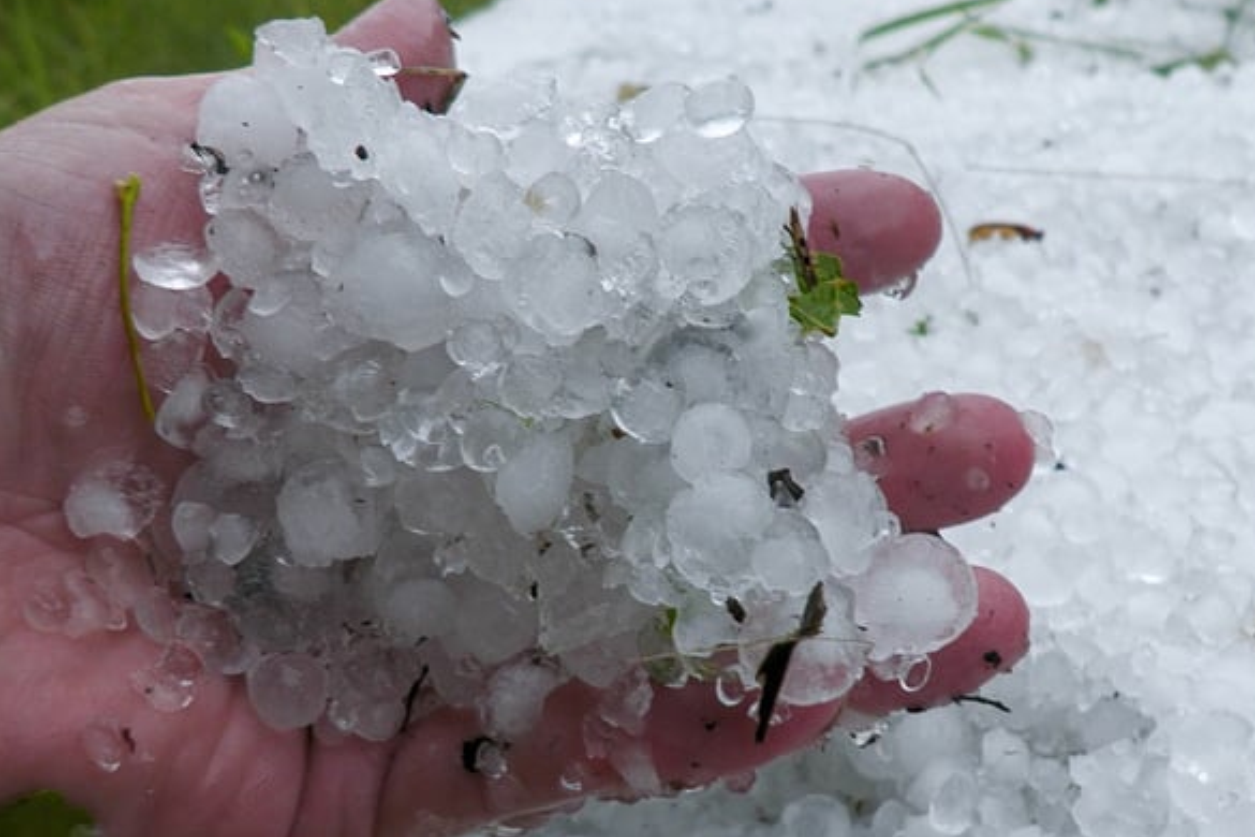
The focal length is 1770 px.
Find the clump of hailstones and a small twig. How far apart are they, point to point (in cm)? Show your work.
Clump of hailstones: pixel (494, 415), depth ≈ 21.7 cm
Small twig: pixel (127, 282), depth ≈ 23.1 cm
Difference in the image plane ≈ 5.3 cm
Depth difference = 23.1 - 21.7 = 1.4 cm
Distance = √(difference in the image plane² + depth difference²) = √(5.3² + 1.4²) = 5.5 cm
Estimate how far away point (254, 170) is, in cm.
22.9
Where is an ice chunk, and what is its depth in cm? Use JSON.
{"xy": [391, 290], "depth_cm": 21.6}
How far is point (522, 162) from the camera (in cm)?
22.6
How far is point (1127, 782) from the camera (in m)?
0.24
